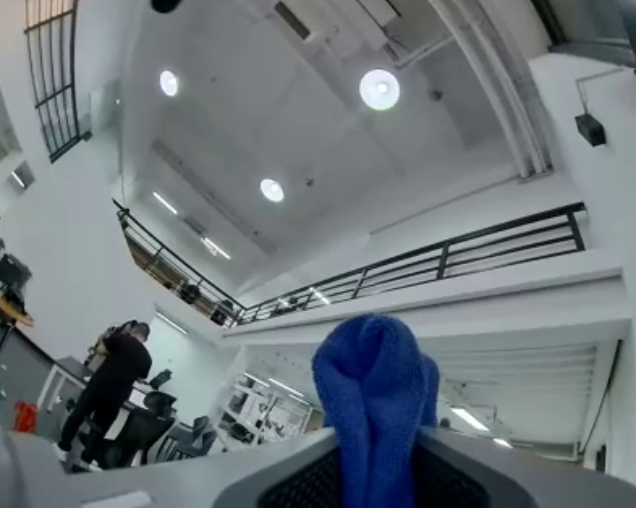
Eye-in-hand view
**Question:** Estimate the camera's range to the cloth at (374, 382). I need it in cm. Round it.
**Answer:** 7

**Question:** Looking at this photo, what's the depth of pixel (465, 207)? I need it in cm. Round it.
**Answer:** 290

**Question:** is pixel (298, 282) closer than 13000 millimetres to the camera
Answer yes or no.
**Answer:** yes

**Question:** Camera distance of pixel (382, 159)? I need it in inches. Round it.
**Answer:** 167

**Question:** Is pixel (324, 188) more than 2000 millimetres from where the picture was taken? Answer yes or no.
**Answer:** yes

